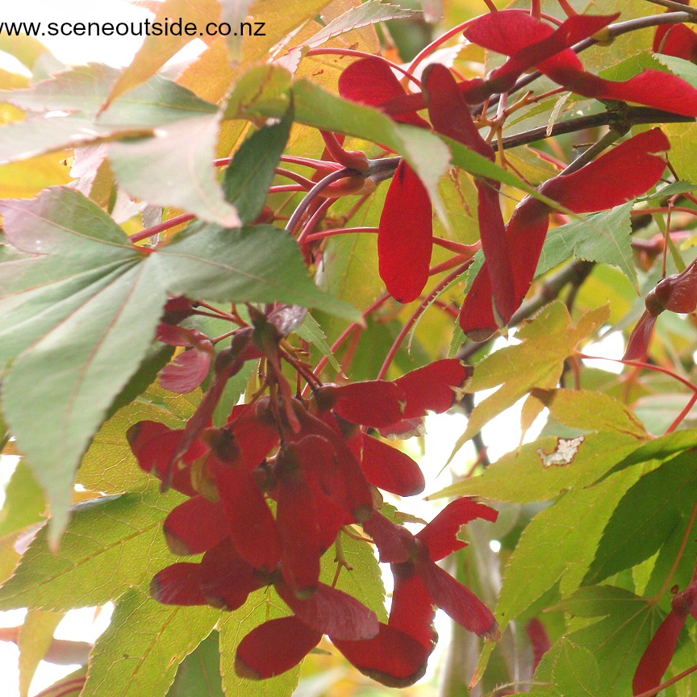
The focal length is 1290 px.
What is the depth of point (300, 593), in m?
0.190
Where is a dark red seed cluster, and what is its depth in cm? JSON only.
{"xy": [308, 508], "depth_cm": 19.1}
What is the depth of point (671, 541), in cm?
26.5
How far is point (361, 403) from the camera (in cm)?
20.1
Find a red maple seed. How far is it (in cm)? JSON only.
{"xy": [663, 301], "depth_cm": 22.5}
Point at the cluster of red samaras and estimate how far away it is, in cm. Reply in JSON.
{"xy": [460, 126], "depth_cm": 18.8}
